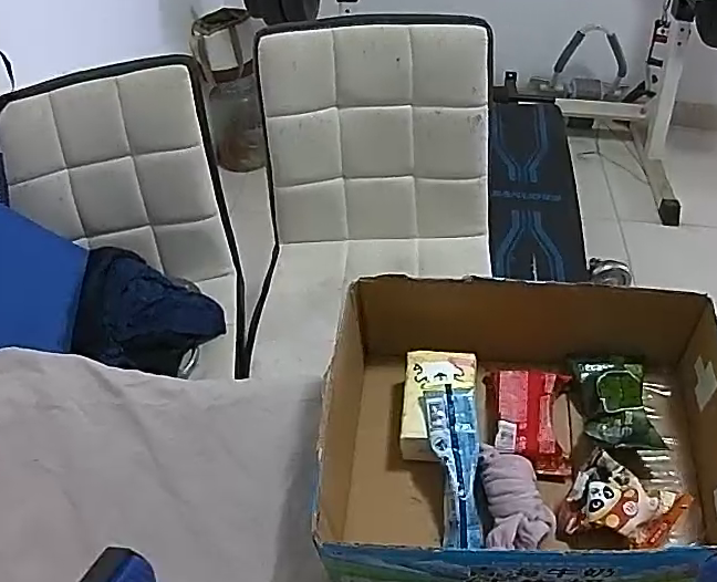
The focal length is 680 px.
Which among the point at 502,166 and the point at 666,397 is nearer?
the point at 666,397

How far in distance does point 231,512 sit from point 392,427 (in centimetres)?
17.0

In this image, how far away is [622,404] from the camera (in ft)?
1.870

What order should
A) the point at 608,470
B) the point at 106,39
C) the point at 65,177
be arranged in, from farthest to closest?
1. the point at 106,39
2. the point at 65,177
3. the point at 608,470

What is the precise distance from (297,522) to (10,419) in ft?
1.111

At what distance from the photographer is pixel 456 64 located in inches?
42.81

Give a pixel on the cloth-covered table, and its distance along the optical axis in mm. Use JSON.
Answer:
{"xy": [64, 490], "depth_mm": 587}

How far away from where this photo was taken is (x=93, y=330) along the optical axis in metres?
1.086

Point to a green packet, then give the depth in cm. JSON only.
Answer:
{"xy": [614, 396], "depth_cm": 57.8}

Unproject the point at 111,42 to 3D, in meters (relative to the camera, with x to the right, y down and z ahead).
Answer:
(-0.614, -0.612, 1.505)

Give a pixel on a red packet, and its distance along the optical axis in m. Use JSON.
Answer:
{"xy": [529, 418], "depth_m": 0.591}

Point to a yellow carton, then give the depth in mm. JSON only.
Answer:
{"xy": [417, 427], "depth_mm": 574}

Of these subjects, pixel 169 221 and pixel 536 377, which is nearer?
pixel 536 377

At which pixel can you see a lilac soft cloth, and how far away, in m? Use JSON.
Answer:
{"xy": [515, 501], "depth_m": 0.522}

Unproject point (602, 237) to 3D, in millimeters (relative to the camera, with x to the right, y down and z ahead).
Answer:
(711, -165, 1886)

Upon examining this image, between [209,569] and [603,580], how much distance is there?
0.326 m

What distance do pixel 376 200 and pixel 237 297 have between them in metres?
0.314

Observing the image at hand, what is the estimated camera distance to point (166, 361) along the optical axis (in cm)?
108.9

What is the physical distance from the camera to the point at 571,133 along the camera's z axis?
228.5 centimetres

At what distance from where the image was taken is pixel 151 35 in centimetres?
171.9

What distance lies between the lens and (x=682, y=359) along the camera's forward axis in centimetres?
61.7

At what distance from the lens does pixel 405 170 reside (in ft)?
4.005

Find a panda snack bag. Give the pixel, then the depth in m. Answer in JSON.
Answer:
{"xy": [623, 507], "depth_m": 0.497}
